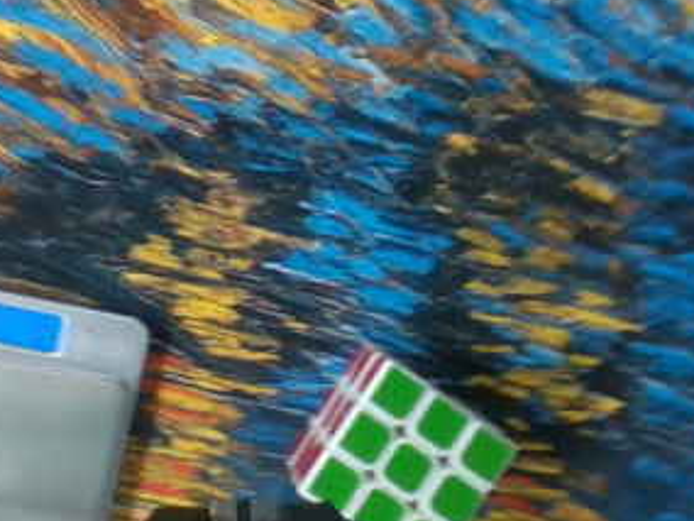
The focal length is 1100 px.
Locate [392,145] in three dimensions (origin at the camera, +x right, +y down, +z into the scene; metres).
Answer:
(0.018, -0.045, 0.430)

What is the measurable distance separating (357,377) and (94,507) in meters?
0.110

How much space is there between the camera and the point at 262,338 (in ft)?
1.404

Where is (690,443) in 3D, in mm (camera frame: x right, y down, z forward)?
(135, 72, 453)

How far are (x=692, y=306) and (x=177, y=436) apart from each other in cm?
20.9

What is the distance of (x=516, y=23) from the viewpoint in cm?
43.4

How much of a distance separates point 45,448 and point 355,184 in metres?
0.154

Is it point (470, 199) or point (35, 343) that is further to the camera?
point (470, 199)

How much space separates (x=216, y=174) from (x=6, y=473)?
136mm

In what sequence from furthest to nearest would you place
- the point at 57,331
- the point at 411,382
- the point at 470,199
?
the point at 470,199 → the point at 57,331 → the point at 411,382

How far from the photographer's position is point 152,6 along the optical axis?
0.415m

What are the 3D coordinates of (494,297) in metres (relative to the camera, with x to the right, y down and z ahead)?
(0.058, 0.014, 0.439)

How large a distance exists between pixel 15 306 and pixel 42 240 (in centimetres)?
2.8

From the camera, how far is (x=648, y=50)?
44.1 cm

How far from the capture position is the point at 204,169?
0.421m

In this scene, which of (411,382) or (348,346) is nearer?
(411,382)

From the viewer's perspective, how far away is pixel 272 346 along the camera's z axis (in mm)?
429

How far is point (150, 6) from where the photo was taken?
41.5 cm

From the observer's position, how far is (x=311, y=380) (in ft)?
1.415

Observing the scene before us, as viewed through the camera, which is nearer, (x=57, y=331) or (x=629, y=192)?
(x=57, y=331)

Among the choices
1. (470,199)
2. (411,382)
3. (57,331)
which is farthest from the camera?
(470,199)

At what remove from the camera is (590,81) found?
1.440 ft

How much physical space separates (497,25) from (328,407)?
0.161 metres
